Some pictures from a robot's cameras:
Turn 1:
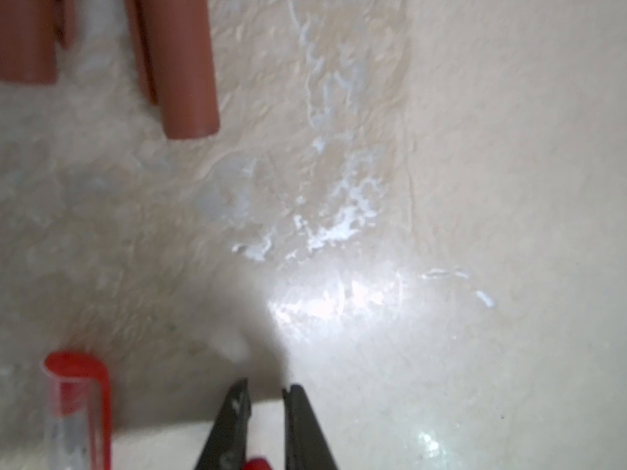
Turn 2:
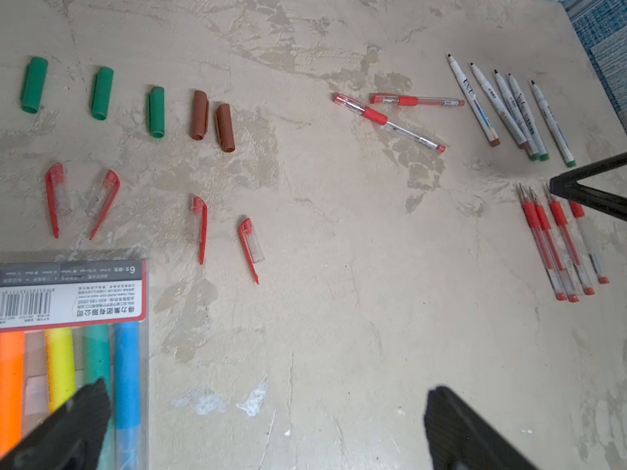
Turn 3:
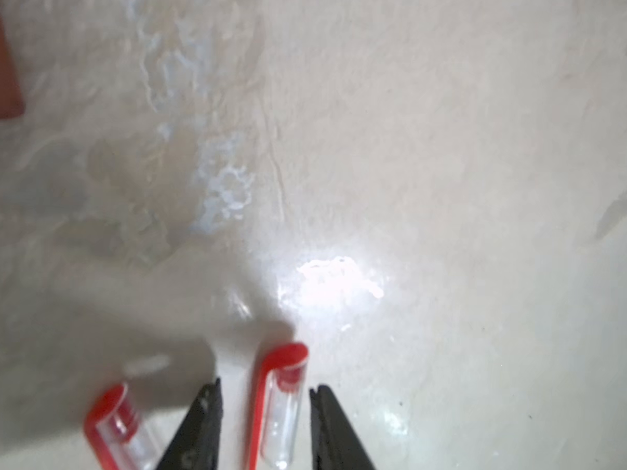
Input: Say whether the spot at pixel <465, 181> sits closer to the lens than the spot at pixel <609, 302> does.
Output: Yes.
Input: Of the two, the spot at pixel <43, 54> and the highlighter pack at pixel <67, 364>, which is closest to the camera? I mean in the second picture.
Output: The highlighter pack at pixel <67, 364>.
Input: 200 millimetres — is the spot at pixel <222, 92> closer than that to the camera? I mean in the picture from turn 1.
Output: Yes.
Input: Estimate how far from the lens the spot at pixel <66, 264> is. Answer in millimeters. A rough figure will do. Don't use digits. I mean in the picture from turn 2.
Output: Two hundred seventeen millimetres.
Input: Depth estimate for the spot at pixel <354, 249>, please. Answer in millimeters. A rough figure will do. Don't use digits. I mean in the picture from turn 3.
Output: Ninety-nine millimetres.
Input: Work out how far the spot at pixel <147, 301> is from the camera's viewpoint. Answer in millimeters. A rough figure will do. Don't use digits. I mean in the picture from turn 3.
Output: Seventy-seven millimetres.
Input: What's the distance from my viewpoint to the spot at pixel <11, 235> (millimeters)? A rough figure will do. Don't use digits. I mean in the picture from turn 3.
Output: Sixty millimetres.
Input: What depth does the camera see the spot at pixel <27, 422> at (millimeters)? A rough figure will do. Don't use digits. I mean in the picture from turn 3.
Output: Seventy-three millimetres.
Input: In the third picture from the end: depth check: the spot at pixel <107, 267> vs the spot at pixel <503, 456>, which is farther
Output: The spot at pixel <503, 456>.
